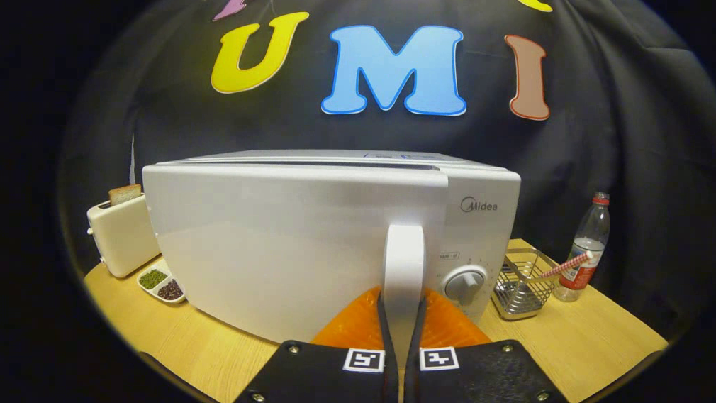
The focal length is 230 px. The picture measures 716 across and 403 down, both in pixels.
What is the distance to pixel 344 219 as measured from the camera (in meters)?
0.136

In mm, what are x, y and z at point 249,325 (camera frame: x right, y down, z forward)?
(-127, 153, 200)

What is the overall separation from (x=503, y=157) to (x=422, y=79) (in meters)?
0.293

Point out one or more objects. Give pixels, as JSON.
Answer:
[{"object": "toaster", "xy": [122, 234]}, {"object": "water bottle", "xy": [589, 243]}, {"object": "wire basket", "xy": [522, 287]}, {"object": "wooden table", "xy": [175, 343]}, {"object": "divided dish", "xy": [162, 284]}, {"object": "bench", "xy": [579, 351]}]

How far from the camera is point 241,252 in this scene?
16.2 cm

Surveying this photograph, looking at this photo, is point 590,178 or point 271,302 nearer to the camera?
point 271,302

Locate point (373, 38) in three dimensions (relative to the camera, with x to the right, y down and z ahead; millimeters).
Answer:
(13, -463, 442)

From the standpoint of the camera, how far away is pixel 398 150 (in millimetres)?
511

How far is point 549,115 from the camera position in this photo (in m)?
0.410

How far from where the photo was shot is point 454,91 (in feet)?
1.476

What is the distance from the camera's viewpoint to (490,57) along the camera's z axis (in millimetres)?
402

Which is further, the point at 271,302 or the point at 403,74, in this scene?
the point at 403,74

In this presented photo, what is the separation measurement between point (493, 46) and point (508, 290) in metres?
0.639

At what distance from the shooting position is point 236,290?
181 millimetres

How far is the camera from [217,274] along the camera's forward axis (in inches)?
7.07

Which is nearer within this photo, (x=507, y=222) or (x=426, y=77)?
(x=507, y=222)

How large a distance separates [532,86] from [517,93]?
0.064m

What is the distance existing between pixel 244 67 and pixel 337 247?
66.5 centimetres
